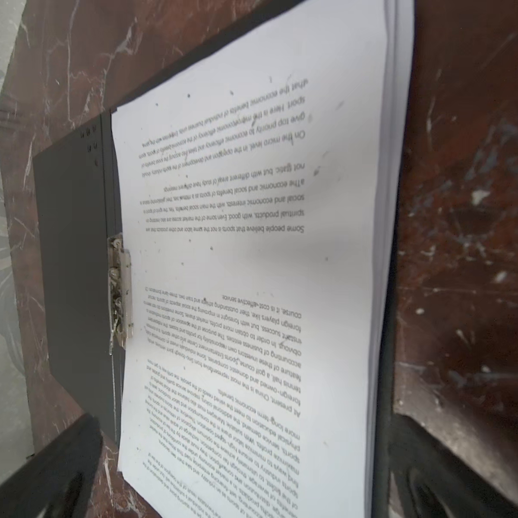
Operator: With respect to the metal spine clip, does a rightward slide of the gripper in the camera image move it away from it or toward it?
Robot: Away from it.
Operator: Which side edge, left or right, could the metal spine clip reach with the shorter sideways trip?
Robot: Left.
